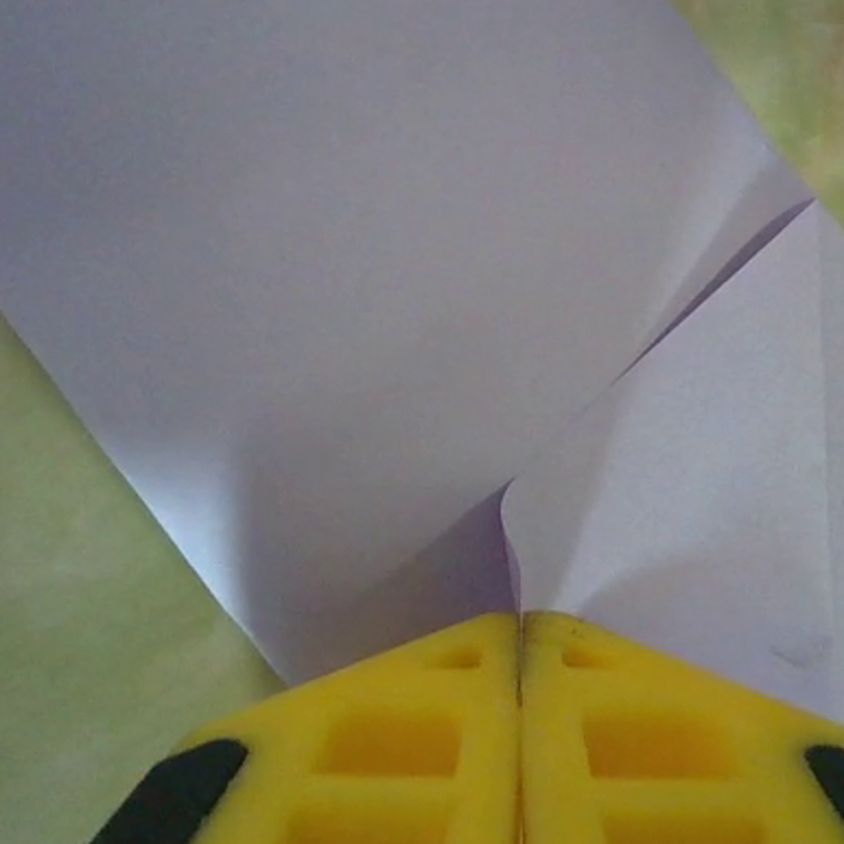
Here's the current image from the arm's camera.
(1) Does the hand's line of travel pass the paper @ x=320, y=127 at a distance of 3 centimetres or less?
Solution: nope
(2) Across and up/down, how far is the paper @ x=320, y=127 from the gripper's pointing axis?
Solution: left: 2.4 centimetres, up: 4.4 centimetres
